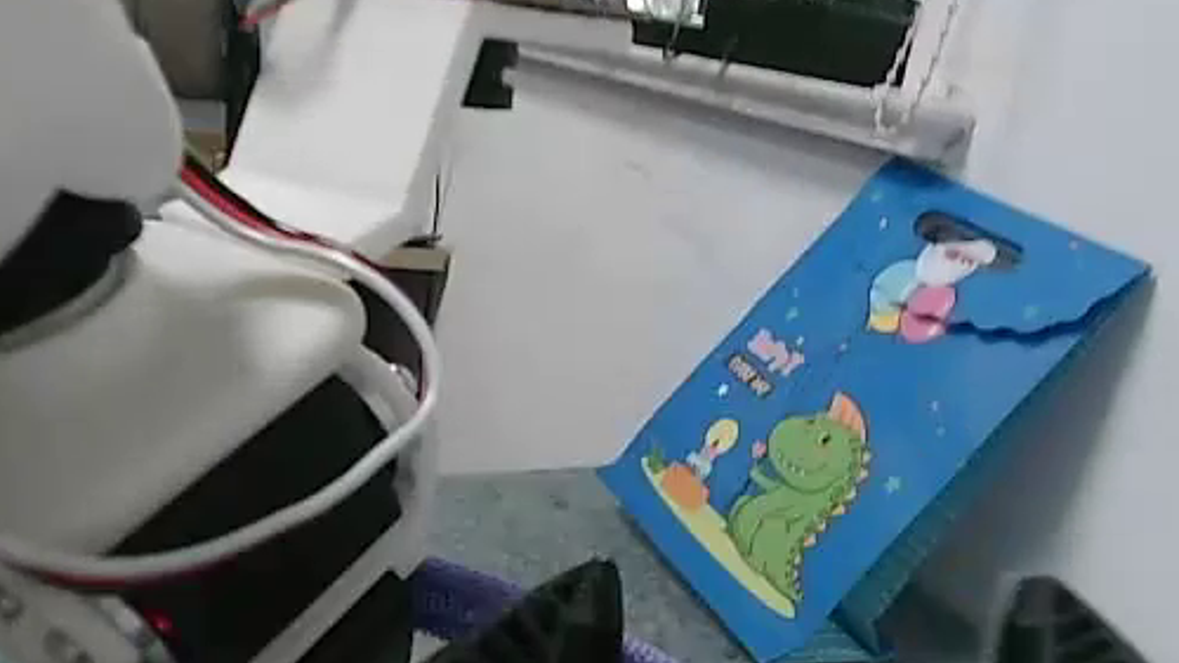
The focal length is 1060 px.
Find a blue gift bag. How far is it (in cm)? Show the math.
Pixel: (802, 465)
Edges: (707, 600), (1052, 225)
Span in pixels = √((1052 - 707)² + (600 - 225)²) = 510 px
True span ≈ 25.3 cm
Distance = focal length × true span / span in pixels = 1060 × 25.3 / 510 = 52.6 cm
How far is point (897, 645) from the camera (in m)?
0.530
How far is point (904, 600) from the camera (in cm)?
58.2
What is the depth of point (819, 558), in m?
0.505
